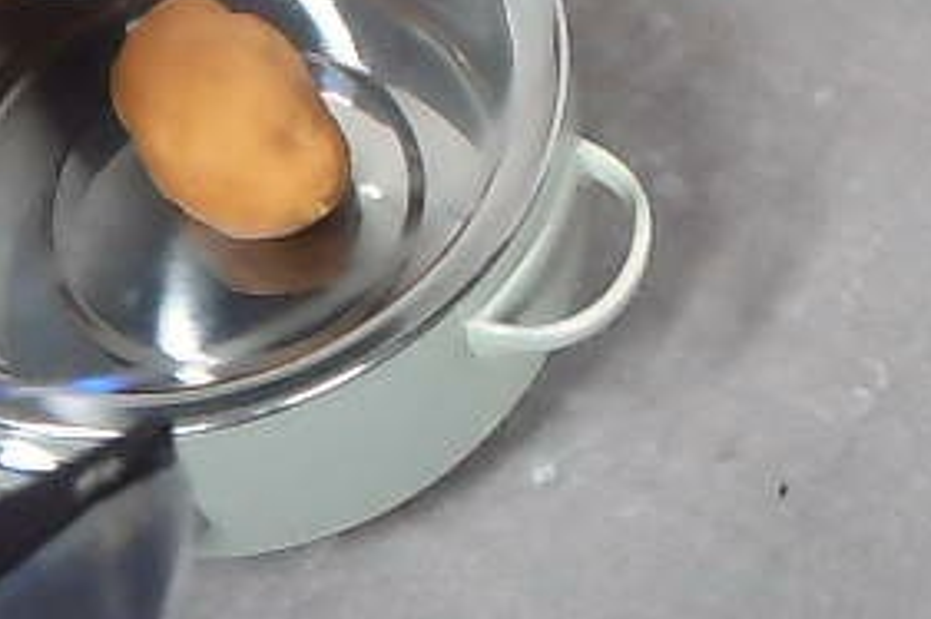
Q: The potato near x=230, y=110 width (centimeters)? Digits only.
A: 5.9
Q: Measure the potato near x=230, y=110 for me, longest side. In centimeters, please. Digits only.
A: 8.8
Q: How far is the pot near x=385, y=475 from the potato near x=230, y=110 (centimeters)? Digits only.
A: 12.7
